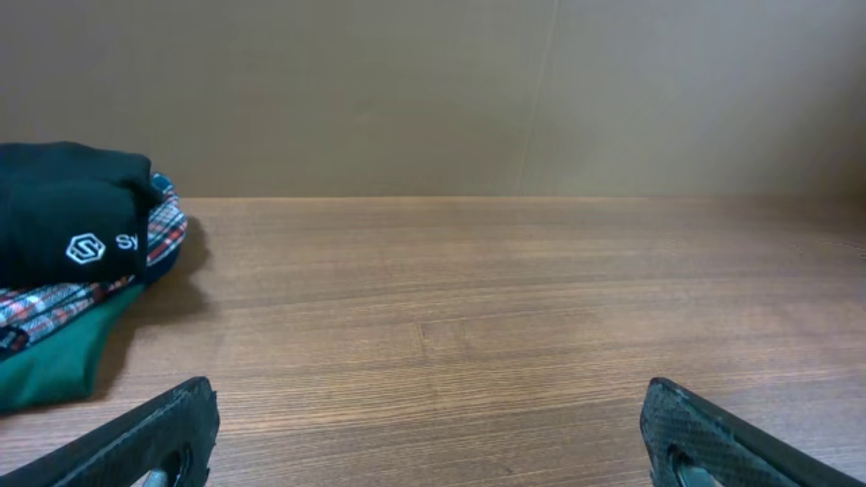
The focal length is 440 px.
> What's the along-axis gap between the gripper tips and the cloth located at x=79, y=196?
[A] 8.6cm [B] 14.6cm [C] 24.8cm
[C] 24.8cm
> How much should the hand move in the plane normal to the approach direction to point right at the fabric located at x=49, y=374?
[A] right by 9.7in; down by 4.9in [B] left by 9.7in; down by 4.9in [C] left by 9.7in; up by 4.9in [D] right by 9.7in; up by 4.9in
[B] left by 9.7in; down by 4.9in
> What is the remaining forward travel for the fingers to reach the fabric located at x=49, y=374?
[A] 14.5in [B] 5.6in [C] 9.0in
[B] 5.6in
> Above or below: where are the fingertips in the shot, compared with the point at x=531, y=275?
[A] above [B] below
[B] below
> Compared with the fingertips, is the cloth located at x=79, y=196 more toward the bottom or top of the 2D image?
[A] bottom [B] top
[B] top
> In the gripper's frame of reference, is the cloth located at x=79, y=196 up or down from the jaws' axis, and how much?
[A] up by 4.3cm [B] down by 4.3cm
[B] down by 4.3cm
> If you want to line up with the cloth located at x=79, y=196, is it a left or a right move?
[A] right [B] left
[B] left
